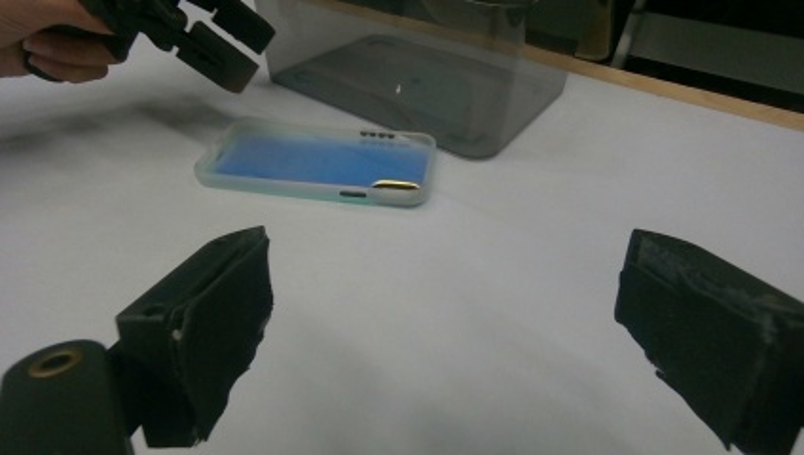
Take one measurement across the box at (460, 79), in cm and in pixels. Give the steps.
Physical span ≈ 24.4 cm
Endpoints: (274, 79), (564, 79)
Apparent span = 564 - 274 = 290 px
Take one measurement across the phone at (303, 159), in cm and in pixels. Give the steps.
Physical span ≈ 15.3 cm
Endpoints: (208, 151), (431, 172)
Apparent span = √((431 - 208)² + (172 - 151)²) = 224 px
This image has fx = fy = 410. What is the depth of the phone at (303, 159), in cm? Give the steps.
Depth = focal length × physical span / apparent span = 410 × 15.3 / 224 = 28.0 cm
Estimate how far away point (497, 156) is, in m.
0.288
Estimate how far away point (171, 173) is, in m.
0.266
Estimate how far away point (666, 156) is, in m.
0.295
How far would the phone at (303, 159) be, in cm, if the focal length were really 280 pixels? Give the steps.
Depth = focal length × physical span / apparent span = 280 × 15.3 / 224 = 19.1 cm
